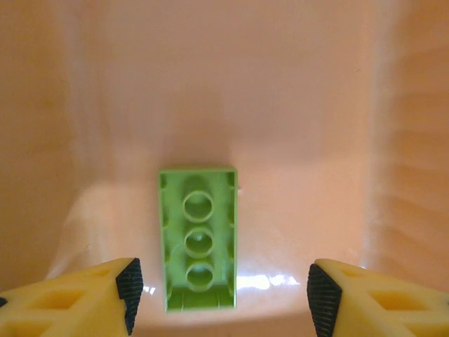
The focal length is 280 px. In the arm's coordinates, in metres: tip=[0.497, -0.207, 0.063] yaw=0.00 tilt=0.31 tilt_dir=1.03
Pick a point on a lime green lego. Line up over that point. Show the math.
Lime green lego: pixel (198, 239)
Going straight down, the gripper lands at: (215, 238)
Gap right in the picture ≈ -0.007 m
Gap up in the picture ≈ -0.001 m
Picture right, in the arm's axes = (cos(yaw), sin(yaw)) = (cos(0.00), sin(0.00)) = (1.000, 0.000)
Picture up, in the arm's axes = (-sin(yaw), cos(yaw)) = (0.000, 1.000)
Move = gap right × picture right + gap up × picture up = -0.007 × (1.000, 0.000) + (-0.001) × (0.000, 1.000) = (-0.007, -0.001) m
New position = tip + move = (0.497, -0.207) + (-0.007, -0.001) = (0.490, -0.208) m
Distance to move = √((-0.007)² + (-0.001)²) = 0.007 m
Already lined up (within 0.02 m)? 0.007 < 0.02, so yes
